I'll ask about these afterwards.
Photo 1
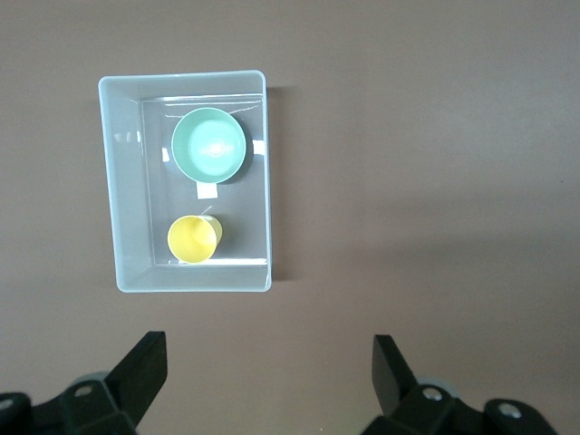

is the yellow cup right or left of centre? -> left
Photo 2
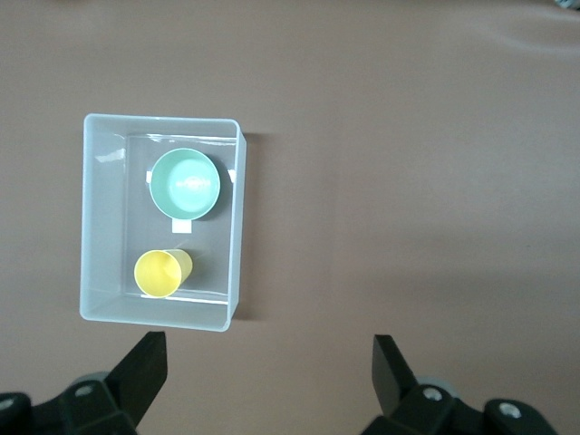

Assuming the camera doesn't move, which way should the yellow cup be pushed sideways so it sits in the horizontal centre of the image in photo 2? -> right
